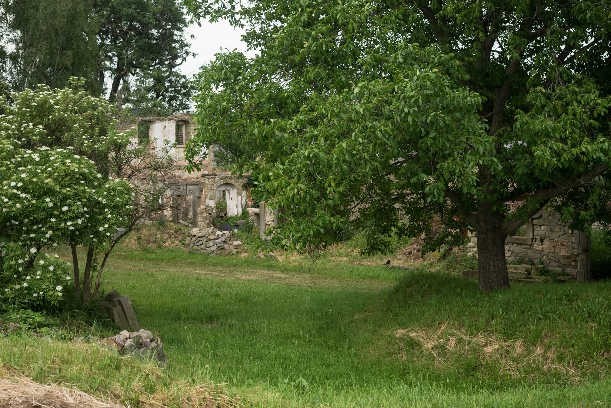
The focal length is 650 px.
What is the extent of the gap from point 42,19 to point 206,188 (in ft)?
33.3

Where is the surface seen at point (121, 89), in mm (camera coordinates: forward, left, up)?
(35720, 10186, 6318)

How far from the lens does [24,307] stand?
33.2 feet

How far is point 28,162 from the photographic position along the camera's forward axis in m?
10.7

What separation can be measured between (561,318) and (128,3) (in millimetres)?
31099

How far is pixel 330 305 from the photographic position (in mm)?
14970

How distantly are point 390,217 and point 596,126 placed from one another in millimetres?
5003

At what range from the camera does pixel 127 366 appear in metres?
6.63

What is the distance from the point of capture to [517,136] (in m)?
10.7

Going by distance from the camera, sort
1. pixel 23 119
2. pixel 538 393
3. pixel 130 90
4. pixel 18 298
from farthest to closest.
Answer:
pixel 130 90, pixel 23 119, pixel 18 298, pixel 538 393

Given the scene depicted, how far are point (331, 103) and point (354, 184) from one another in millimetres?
1584

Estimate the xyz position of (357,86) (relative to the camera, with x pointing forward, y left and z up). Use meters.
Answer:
(9.29, -0.74, 1.67)

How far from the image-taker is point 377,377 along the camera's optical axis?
9.64m

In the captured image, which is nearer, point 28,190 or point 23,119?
point 28,190

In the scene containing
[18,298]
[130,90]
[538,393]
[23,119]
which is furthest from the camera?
[130,90]

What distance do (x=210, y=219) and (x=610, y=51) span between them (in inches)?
763

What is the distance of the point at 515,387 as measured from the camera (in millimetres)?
9194

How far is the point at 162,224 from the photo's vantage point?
2622cm

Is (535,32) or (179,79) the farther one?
(179,79)

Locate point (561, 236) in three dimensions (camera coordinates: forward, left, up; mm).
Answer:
(18539, -7202, -919)

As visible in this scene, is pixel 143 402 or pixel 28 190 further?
pixel 28 190

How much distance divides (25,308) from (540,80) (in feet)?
29.7

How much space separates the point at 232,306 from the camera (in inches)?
594
